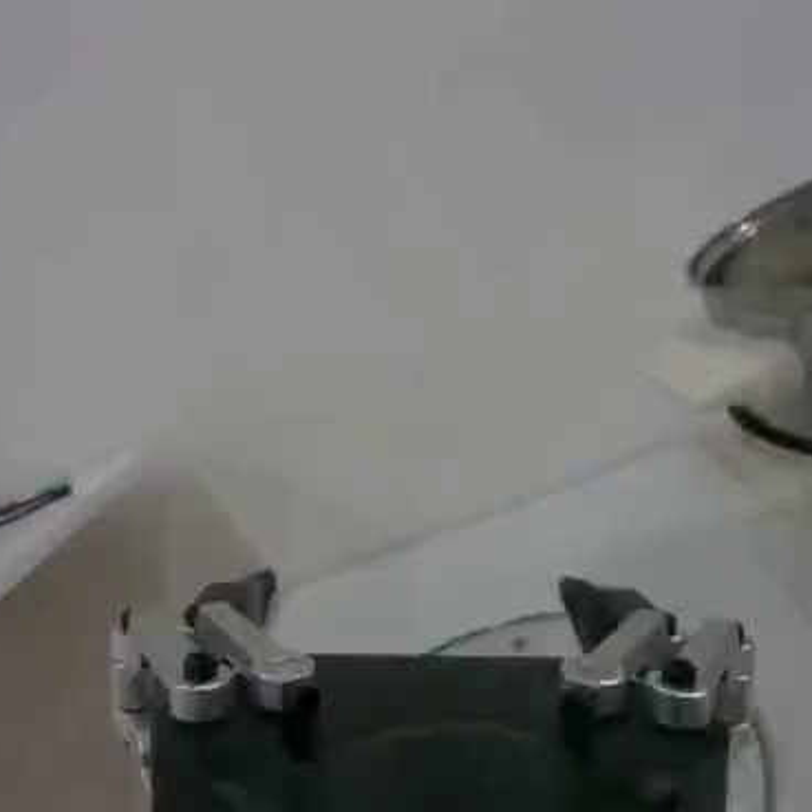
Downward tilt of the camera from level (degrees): 15
